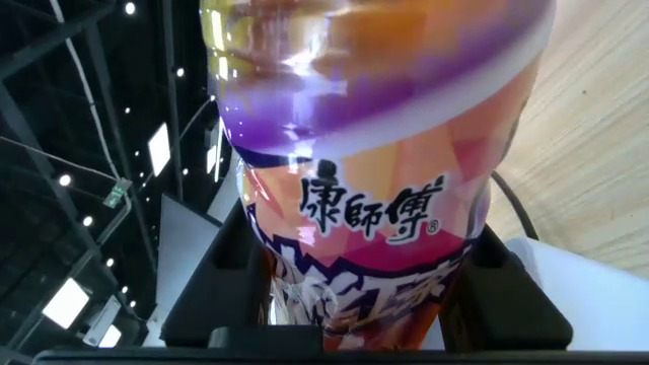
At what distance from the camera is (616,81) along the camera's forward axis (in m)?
0.185

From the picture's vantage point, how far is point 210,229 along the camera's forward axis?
691 millimetres

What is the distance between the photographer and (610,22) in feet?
0.673

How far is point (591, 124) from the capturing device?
0.191 metres
